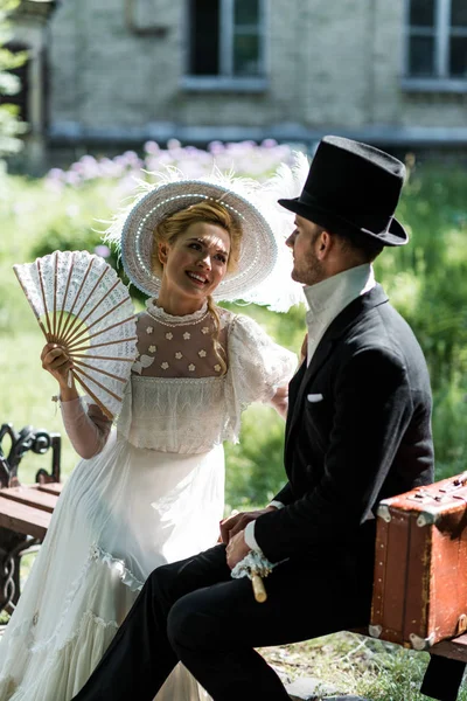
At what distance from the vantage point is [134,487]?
6306 mm

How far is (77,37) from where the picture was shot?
101ft

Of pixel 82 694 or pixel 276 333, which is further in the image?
pixel 276 333

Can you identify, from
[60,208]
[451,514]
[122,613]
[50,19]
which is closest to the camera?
[451,514]

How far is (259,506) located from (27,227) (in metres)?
10.2

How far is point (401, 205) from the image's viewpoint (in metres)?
20.8

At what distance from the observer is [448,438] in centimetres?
1157

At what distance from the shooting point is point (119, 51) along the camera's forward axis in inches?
1222

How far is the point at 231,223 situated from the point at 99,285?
534mm

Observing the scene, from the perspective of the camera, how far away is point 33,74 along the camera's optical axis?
3062 centimetres

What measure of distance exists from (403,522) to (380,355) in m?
0.41

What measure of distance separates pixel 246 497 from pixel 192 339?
4.27m

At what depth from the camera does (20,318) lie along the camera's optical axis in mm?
17347

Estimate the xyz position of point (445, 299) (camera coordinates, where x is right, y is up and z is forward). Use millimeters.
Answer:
(1650, 395, 15325)

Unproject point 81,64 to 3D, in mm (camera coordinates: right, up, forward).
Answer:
(-2400, 4497, 31012)

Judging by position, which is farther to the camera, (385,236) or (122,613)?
(122,613)

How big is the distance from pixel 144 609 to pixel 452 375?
8293 millimetres

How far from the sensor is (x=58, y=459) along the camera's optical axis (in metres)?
8.60

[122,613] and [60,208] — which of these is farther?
[60,208]

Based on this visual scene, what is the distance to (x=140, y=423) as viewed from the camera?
633 cm

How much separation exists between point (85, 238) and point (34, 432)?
9881mm

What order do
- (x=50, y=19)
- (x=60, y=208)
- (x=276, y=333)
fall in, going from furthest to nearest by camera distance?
(x=50, y=19)
(x=60, y=208)
(x=276, y=333)

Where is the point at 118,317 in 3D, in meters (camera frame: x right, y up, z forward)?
(-0.36, 0.10, 6.11)
